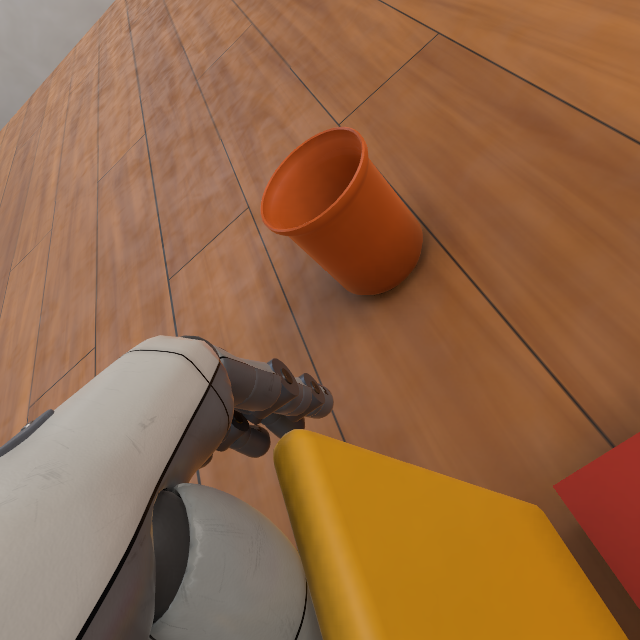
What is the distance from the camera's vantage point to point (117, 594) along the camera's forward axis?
0.073m

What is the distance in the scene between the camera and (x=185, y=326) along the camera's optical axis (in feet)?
1.771

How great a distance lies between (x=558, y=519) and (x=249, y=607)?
211 millimetres

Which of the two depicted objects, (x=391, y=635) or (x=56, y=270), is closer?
(x=391, y=635)

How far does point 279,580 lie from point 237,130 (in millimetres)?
677

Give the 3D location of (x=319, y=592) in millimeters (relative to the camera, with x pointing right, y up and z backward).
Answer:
(0, -52, -99)

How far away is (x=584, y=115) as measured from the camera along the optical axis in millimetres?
361

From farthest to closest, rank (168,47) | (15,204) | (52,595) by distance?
1. (15,204)
2. (168,47)
3. (52,595)

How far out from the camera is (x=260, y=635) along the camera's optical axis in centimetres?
9.4

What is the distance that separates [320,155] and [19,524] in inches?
13.43

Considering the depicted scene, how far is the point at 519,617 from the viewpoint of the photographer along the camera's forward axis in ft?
0.425

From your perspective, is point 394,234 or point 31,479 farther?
point 394,234

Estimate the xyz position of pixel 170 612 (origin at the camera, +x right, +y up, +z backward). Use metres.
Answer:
(-0.025, -0.049, -0.087)

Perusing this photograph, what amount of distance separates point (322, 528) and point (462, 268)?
284 mm

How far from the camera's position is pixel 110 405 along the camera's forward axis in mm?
102

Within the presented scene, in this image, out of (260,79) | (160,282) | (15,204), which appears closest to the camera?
(160,282)

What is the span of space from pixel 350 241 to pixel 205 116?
1.801 feet

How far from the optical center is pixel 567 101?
1.235 feet

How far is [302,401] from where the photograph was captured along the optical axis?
7.61 inches

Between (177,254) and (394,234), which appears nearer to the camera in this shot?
(394,234)

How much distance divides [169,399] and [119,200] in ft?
2.665

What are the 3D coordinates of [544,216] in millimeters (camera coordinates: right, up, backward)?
(147, 68, -341)

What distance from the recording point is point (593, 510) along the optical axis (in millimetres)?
198
